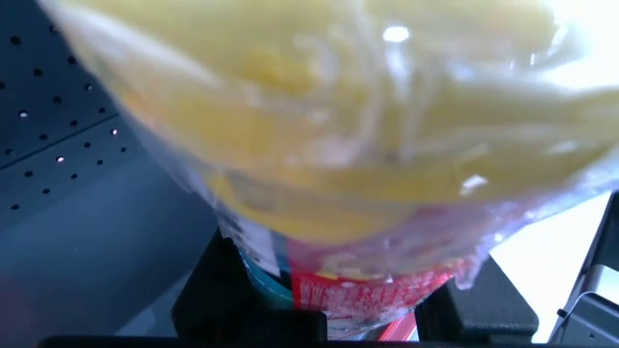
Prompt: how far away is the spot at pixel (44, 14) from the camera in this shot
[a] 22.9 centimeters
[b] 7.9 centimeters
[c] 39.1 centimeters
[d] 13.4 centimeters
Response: [a] 22.9 centimeters

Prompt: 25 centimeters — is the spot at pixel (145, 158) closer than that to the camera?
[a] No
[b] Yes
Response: [a] No

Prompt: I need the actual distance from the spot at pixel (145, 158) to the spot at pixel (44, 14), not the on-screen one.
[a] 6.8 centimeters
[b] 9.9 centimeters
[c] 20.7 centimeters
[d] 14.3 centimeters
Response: [d] 14.3 centimeters

